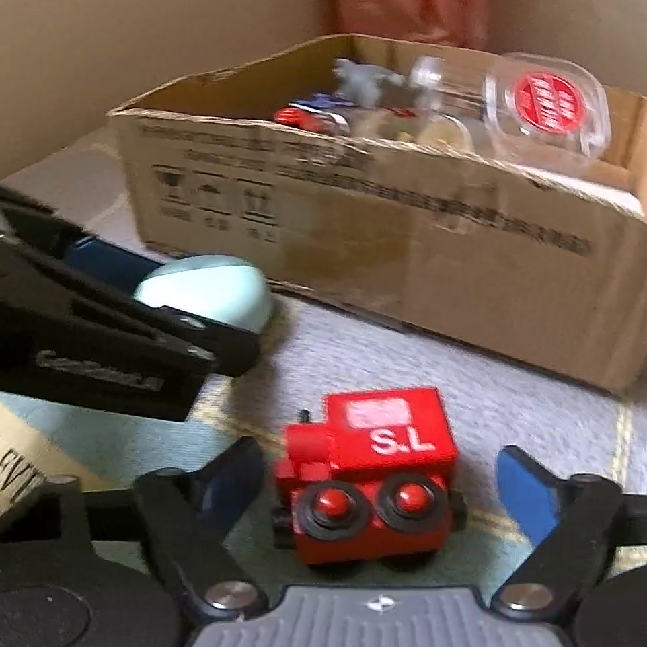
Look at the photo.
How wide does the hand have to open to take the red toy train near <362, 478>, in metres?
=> It measures about 0.046 m.
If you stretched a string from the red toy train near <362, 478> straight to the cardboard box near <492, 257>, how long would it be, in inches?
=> They're about 3.4 in apart.
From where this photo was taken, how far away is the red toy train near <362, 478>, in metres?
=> Its depth is about 0.121 m.
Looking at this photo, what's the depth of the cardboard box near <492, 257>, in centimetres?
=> It's 16.5 cm away.
